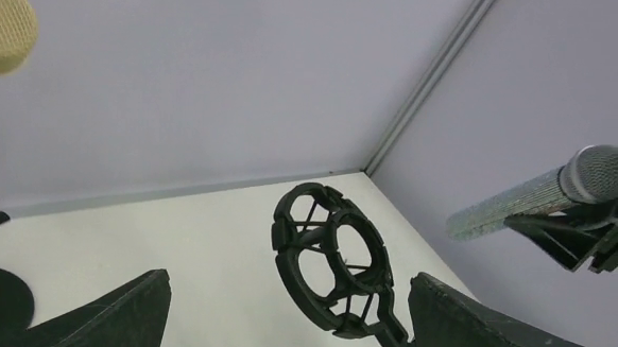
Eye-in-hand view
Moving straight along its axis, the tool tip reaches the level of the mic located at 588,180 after 18.0 cm.
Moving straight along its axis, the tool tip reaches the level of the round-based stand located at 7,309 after 14.4 cm.
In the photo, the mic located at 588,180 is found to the right of the gripper.
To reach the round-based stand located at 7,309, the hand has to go left.
